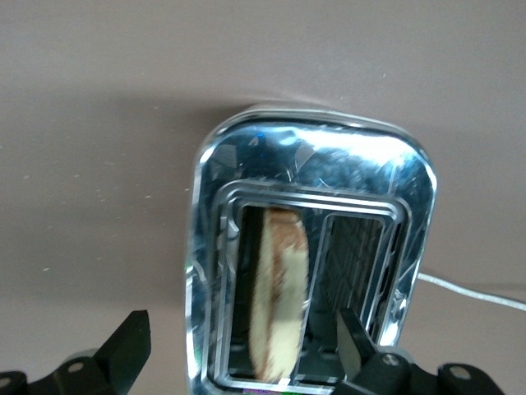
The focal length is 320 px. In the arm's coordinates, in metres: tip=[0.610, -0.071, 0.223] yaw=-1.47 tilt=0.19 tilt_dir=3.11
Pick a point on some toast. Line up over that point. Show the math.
Toast: pixel (279, 296)
Going straight down, the gripper lands at: (249, 268)
Error right in the image ≈ 0.019 m
Error up in the image ≈ 0.001 m
Image right, in the arm's axes = (cos(yaw), sin(yaw)) = (cos(-1.47), sin(-1.47)) = (0.101, -0.995)
Image up, in the arm's axes = (-sin(yaw), cos(yaw)) = (0.995, 0.101)
Move = error right · image right + error up · image up = 0.019 · (0.101, -0.995) + 0.001 · (0.995, 0.101) = (0.003, -0.019) m
Goal = tip + move = (0.610, -0.071) + (0.003, -0.019) = (0.613, -0.090) m
Length of the move = √(0.003² + (-0.019)²) = 0.019 m
Lined up before the move (within 0.02 m)? 0.019 < 0.02, so yes
